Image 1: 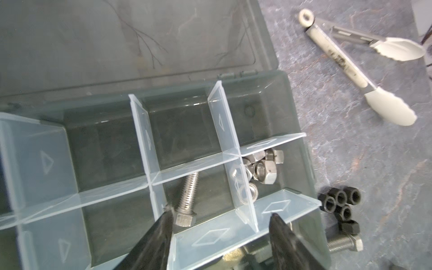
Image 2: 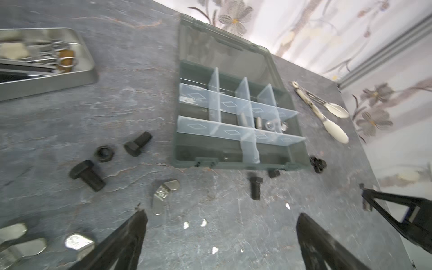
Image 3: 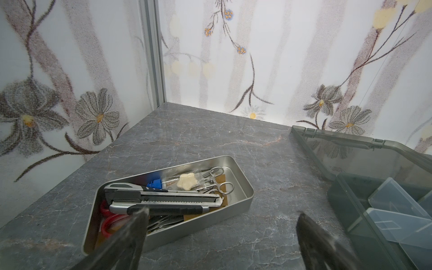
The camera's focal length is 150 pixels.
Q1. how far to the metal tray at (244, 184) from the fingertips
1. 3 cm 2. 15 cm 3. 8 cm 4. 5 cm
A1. 2.

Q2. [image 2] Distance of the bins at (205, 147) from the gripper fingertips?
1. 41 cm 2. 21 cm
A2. 2.

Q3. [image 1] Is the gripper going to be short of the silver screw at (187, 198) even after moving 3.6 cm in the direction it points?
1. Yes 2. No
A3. 1.

